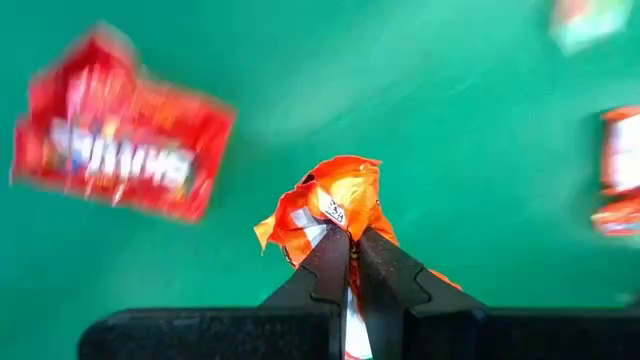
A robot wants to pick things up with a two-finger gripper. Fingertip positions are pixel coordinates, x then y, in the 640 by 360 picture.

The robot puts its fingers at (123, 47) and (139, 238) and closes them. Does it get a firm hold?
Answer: No

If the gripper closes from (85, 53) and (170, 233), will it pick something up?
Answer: No

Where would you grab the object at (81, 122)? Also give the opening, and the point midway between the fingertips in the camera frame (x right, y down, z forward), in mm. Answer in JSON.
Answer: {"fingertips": [[20, 94], [228, 166]], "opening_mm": 90, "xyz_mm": [-88, -23, 152]}

